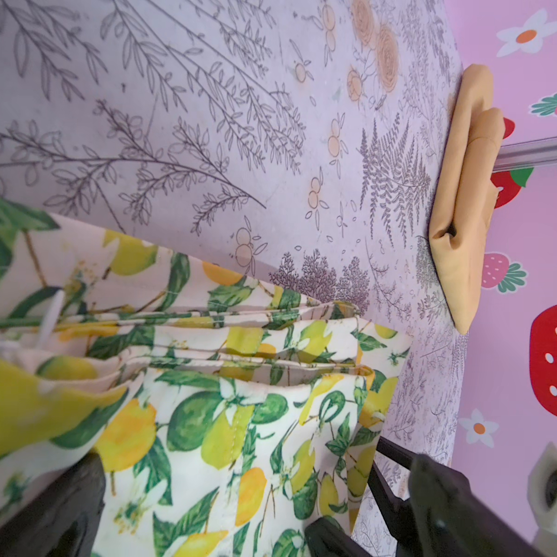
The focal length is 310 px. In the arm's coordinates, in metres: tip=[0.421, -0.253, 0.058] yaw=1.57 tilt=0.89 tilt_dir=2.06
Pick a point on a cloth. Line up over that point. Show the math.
Cloth: at (467, 192)
Where the gripper would land: (179, 414)
Offset right in the picture ≈ 0.325 m
Offset up in the picture ≈ 0.119 m
Picture right, in the arm's axes = (cos(yaw), sin(yaw)) = (cos(1.57), sin(1.57)) = (0.001, 1.000)
Picture up, in the arm's axes = (-sin(yaw), cos(yaw)) = (-1.000, 0.001)
Move = offset right * picture right + offset up * picture up = 0.325 * (0.001, 1.000) + 0.119 * (-1.000, 0.001) = (-0.119, 0.325) m
New position = tip + move = (0.421, -0.253) + (-0.119, 0.325) = (0.302, 0.072) m
Distance to move = sqrt((-0.119)^2 + 0.325^2) = 0.346 m
Lined up before the move (within 0.02 m)? 0.346 >= 0.02, so no
